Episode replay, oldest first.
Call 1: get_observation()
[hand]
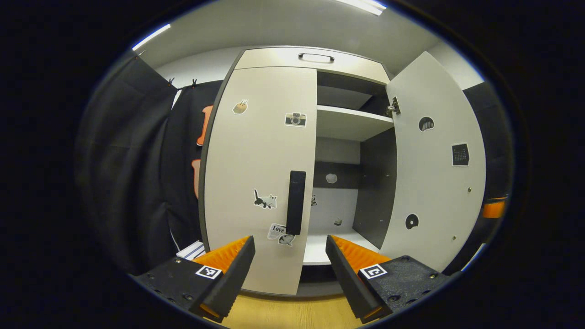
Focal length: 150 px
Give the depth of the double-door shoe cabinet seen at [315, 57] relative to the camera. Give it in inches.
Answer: About 13.7 inches.
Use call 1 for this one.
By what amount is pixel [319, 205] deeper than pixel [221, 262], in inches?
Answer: About 21.3 inches.
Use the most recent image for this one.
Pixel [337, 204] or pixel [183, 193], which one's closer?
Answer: Pixel [337, 204].
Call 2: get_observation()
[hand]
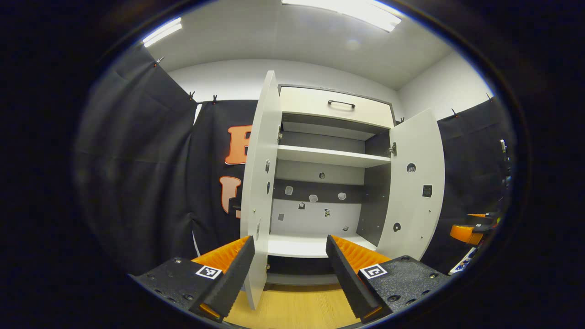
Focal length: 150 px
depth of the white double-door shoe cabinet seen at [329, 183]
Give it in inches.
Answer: About 17.5 inches.
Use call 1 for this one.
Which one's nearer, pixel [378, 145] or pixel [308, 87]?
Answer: Pixel [308, 87].
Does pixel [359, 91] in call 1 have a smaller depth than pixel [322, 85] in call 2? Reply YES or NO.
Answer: YES.
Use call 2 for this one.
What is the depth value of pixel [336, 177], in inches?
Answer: About 17.5 inches.
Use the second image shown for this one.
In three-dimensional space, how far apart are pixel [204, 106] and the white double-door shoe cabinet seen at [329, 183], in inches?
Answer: About 26.4 inches.
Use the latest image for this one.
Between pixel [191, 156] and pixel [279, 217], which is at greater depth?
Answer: Pixel [191, 156].
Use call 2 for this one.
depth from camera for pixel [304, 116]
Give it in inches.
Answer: About 12.3 inches.
